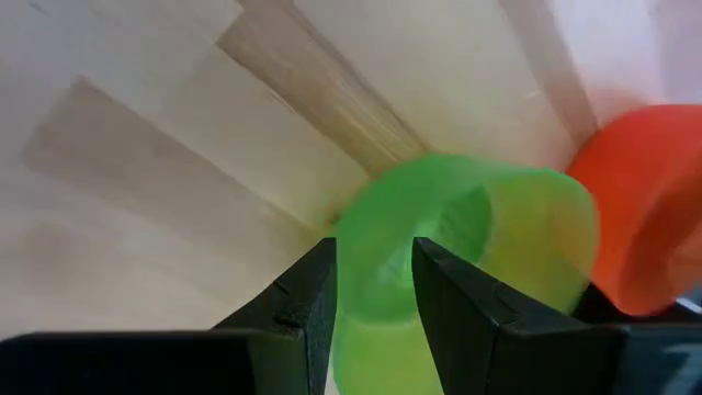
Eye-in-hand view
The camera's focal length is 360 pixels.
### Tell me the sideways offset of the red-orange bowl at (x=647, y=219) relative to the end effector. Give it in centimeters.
Right: 11.8 centimeters.

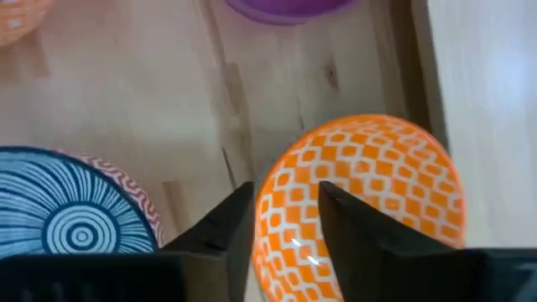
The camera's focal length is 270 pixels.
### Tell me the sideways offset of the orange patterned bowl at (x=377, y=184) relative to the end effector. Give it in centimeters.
Right: 5.5 centimeters.

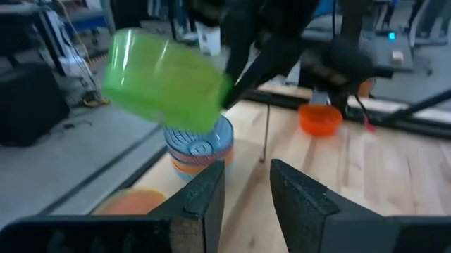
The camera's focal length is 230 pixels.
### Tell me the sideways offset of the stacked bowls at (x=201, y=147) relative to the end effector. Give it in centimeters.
Left: 5.4 centimeters.

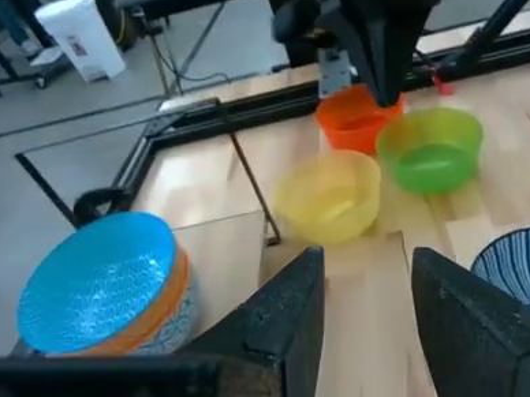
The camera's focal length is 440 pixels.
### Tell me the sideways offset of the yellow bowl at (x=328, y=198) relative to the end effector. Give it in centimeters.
Left: 1.2 centimeters.

